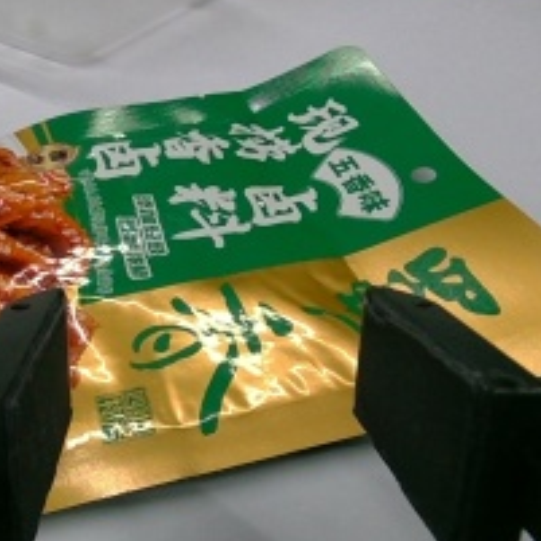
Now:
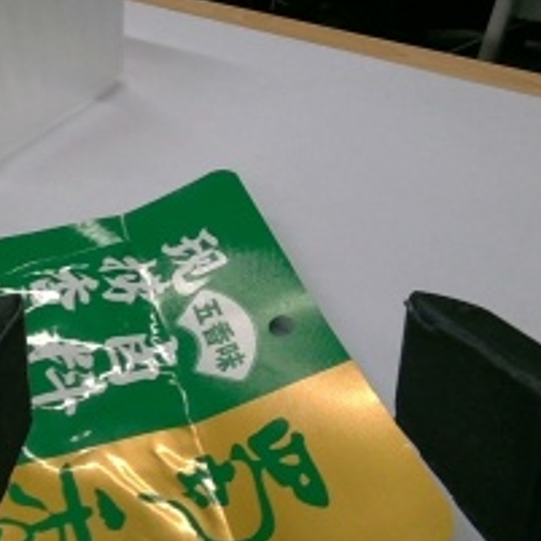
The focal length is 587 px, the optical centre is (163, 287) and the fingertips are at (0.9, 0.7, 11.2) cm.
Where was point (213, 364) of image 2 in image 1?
[357, 208]
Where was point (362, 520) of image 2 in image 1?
[540, 321]
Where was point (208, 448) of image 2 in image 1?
[364, 274]
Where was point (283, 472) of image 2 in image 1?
[447, 289]
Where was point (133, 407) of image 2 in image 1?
[281, 243]
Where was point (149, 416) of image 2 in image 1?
[299, 249]
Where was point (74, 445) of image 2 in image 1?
[229, 269]
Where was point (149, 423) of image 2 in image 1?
[300, 254]
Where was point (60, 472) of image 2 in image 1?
[221, 289]
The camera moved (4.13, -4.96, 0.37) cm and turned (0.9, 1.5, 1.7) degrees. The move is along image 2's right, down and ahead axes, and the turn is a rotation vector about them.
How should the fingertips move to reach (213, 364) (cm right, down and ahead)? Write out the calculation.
In image 1: (357, 208)
Lens distortion: small
Without the rotation = (357, 208) rotated by (-0.9, -1.5, -1.7) degrees = (337, 213)
Shift in y = 213 - 364 = -151 px
Pixels from centre = 213 - 287 = -74 px
Depth = (focal length * move down - pixels from centre * move ahead) / shift = (587 * (-4.96) - (-74) * 0.37) / (-151) = (-2911.52 - (-27.38)) / (-151) = -2884.14 / (-151) = 19.1 cm
Right of the camera = (x - centre x) * depth / focal length = (213 - 163) * 19.1 / 587 = 1.6 cm
Down from the camera = (y - centre y) * depth / focal length = (364 - 287) * 19.1 / 587 = 2.5 cm
From the fingertips = (right, down, depth) - fingertips = (1.6, 2.5, 19.1) - (0.9, 0.7, 11.2) = (0.7, 1.8, 7.9) cm
Would the fingertips close on that exact spot? no
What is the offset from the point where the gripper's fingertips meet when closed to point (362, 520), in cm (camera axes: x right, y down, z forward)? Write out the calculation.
In image 1: (540, 321)
Lens distortion: small
Without the rotation = (540, 321) rotated by (-0.9, -1.5, -1.7) degrees = (520, 319)
Shift in y = 319 - 520 = -201 px
Pixels from centre = 319 - 287 = 32 px
Depth = (focal length * move down - pixels from centre * move ahead) / shift = (587 * (-4.96) - 32 * 0.37) / (-201) = (-2911.52 - 11.84) / (-201) = -2923.36 / (-201) = 14.5 cm
Right of the camera = (x - centre x) * depth / focal length = (362 - 163) * 14.5 / 587 = 4.9 cm
Down from the camera = (y - centre y) * depth / focal length = (520 - 287) * 14.5 / 587 = 5.8 cm
From the fingertips = (right, down, depth) - fingertips = (4.9, 5.8, 14.5) - (0.9, 0.7, 11.2) = (4.0, 5.1, 3.3) cm
Would the fingertips close on that exact spot? no
